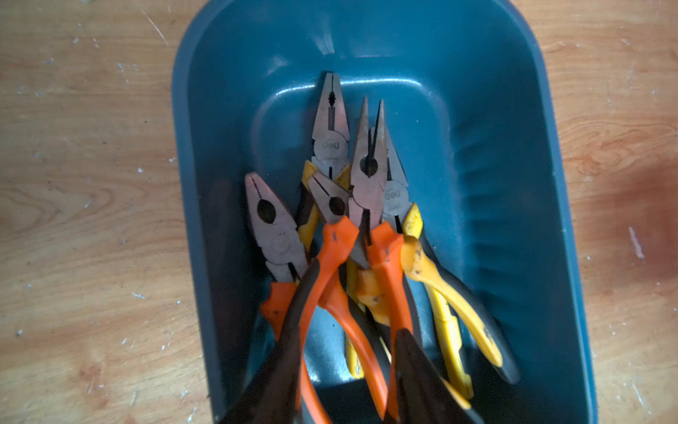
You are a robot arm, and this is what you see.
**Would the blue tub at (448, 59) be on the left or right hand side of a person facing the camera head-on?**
left

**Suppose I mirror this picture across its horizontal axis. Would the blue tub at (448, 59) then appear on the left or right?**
right

